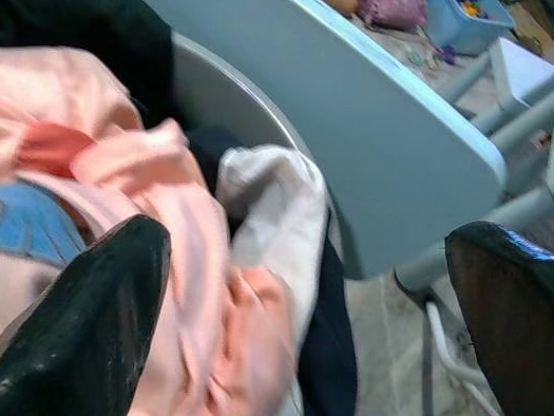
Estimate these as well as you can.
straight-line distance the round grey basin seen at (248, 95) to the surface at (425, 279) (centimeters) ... 80.5
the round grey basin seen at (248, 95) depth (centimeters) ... 29.8
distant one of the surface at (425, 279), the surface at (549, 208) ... surface at (425, 279)
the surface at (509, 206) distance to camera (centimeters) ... 76.1
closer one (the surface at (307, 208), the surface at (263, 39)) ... surface at (307, 208)
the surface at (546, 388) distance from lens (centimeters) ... 6.9
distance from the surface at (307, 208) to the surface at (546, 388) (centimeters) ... 17.0
